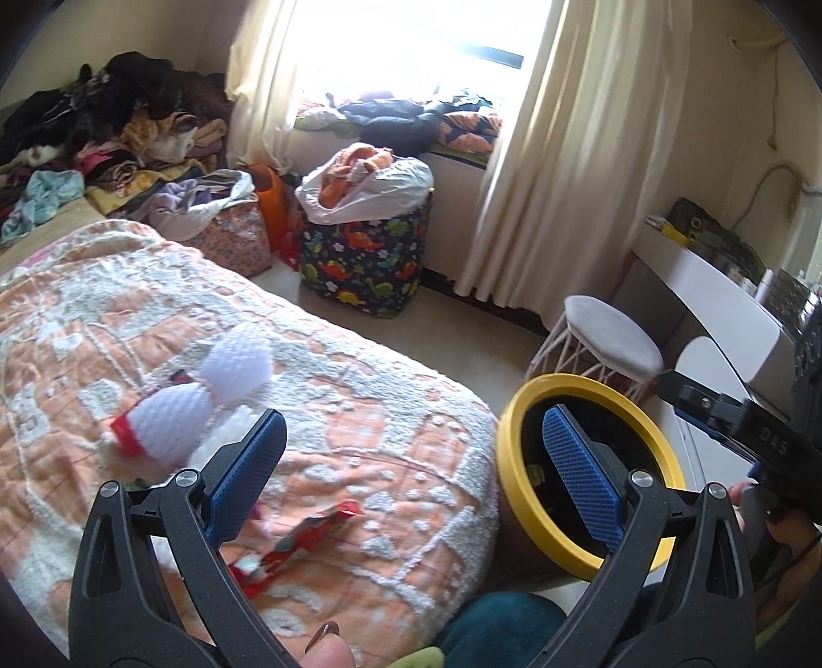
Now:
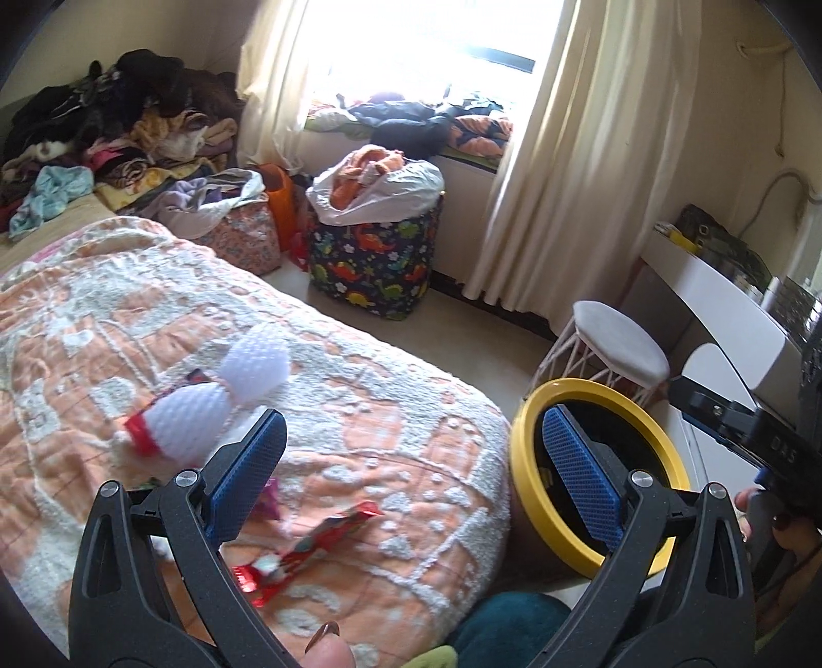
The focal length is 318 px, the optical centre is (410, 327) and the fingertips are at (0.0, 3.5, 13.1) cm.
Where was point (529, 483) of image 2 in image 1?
[516, 482]
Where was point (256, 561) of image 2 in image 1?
[238, 561]
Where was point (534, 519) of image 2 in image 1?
[521, 518]
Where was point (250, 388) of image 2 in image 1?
[231, 387]
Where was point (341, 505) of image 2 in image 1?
[323, 504]
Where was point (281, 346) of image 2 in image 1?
[263, 345]
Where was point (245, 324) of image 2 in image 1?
[229, 324]
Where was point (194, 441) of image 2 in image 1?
[176, 441]
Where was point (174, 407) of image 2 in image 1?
[156, 407]
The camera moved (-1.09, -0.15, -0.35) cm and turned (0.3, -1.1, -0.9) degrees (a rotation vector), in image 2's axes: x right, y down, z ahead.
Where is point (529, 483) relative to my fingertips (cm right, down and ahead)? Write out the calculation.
Match in image 1: (516, 482)
Lens distortion: too large to triangulate
Depth ≈ 22.8 cm
Right of the camera ≈ 10.0 cm
Down from the camera ≈ 13.1 cm
From the fingertips = (right, down, depth) − fingertips = (10.0, 13.1, 22.8) − (0.0, 3.5, 13.1) = (10.0, 9.6, 9.7) cm
Between the fingers? no
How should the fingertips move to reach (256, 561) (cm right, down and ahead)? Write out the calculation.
Match in image 1: (238, 561)
Lens distortion: too large to triangulate
Depth ≈ 14.2 cm
Right of the camera ≈ -9.8 cm
Down from the camera ≈ 15.0 cm
From the fingertips = (right, down, depth) − fingertips = (-9.8, 15.0, 14.2) − (0.0, 3.5, 13.1) = (-9.8, 11.5, 1.1) cm
Between the fingers? no
